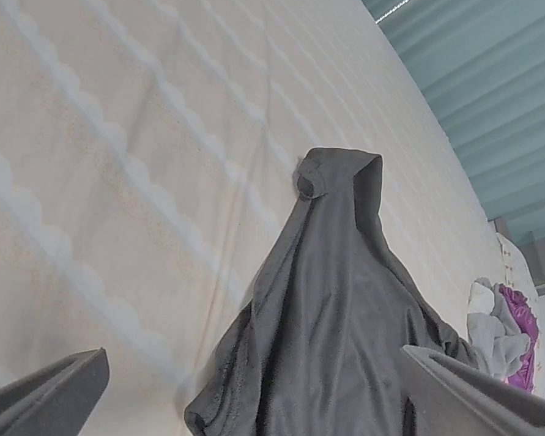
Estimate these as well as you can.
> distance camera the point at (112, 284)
Approx. 17.5 cm
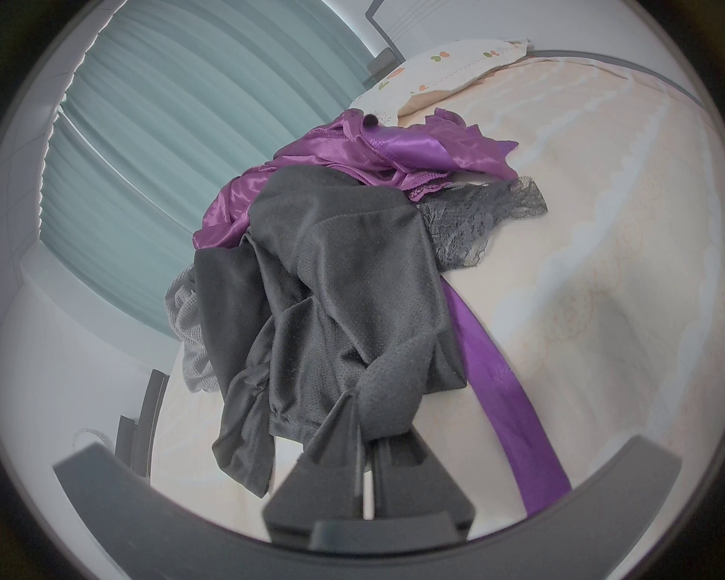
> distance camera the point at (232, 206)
Approx. 20.9 cm
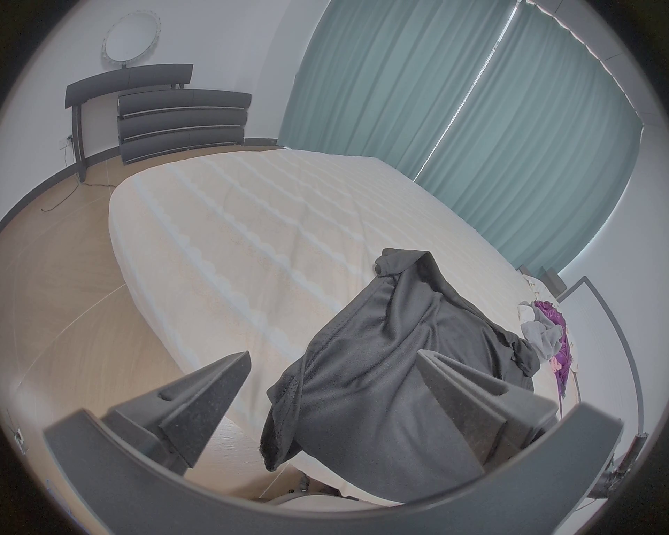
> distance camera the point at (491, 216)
Approx. 120.3 cm
